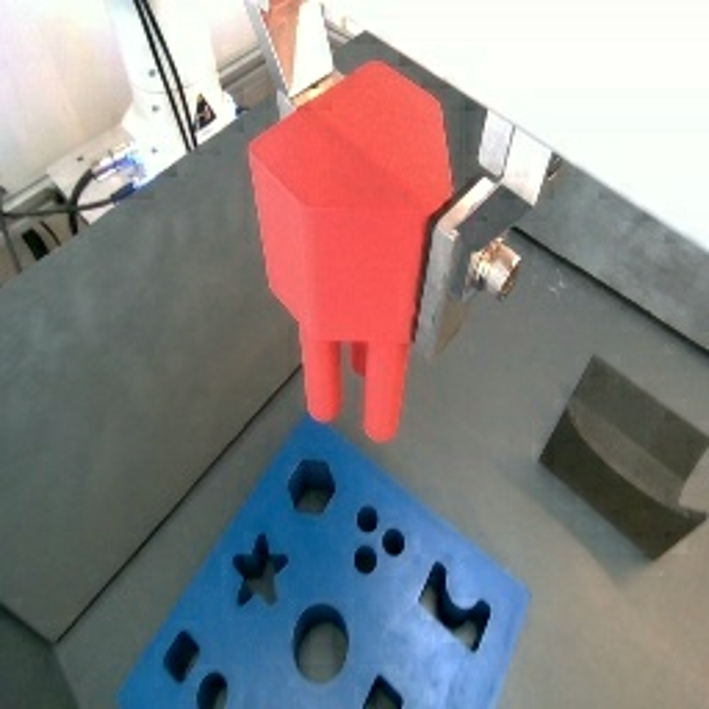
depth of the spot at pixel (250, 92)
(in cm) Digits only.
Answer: 86
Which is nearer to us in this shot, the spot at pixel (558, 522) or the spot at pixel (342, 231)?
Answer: spot at pixel (342, 231)
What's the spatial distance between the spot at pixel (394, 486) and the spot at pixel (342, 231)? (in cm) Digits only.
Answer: 30
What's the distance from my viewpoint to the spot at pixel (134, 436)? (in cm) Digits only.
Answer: 41
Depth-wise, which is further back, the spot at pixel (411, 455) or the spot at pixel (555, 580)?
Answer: spot at pixel (411, 455)
